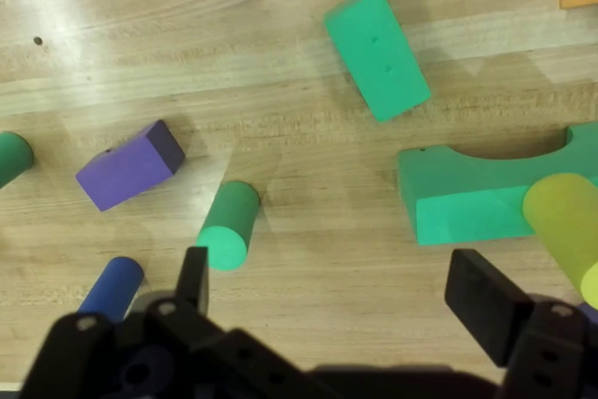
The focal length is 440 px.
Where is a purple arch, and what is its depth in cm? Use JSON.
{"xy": [128, 171], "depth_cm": 33.8}
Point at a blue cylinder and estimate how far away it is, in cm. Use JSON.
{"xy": [114, 288], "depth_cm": 40.3}
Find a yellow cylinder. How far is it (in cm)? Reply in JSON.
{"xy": [580, 239], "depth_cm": 21.0}
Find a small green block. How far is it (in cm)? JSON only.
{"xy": [377, 60], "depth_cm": 27.4}
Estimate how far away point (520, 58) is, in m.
0.297
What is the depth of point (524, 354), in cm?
9.1
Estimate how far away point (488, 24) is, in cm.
28.9
